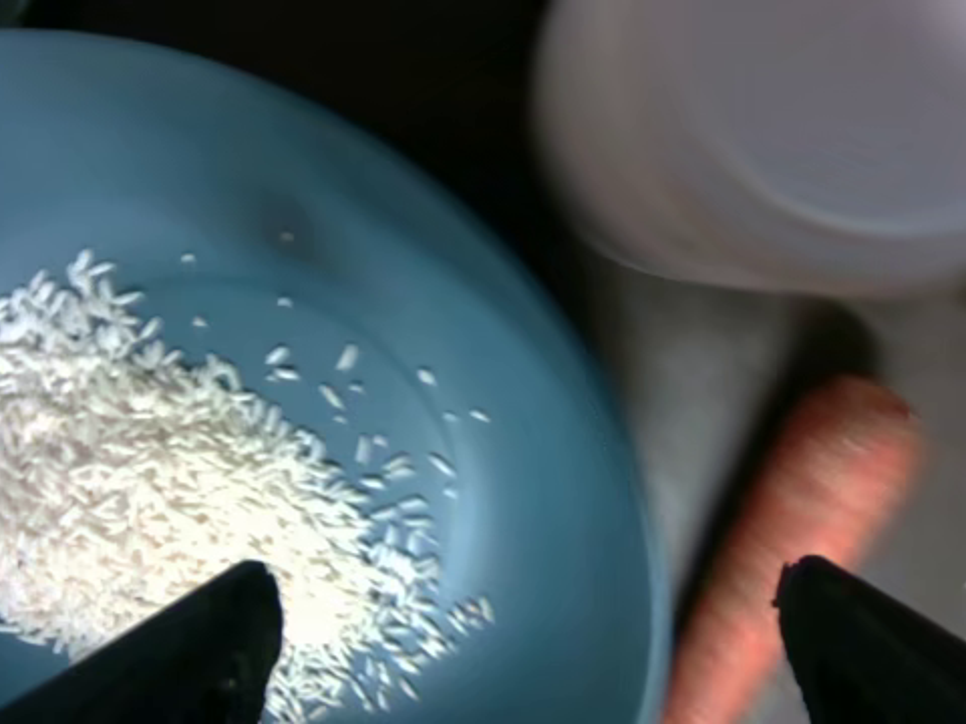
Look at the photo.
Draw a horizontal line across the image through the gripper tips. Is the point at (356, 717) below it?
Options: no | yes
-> yes
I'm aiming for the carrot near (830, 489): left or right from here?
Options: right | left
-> right
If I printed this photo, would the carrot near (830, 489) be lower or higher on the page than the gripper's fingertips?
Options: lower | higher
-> higher
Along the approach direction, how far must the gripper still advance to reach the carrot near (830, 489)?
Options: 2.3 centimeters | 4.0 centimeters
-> 4.0 centimeters
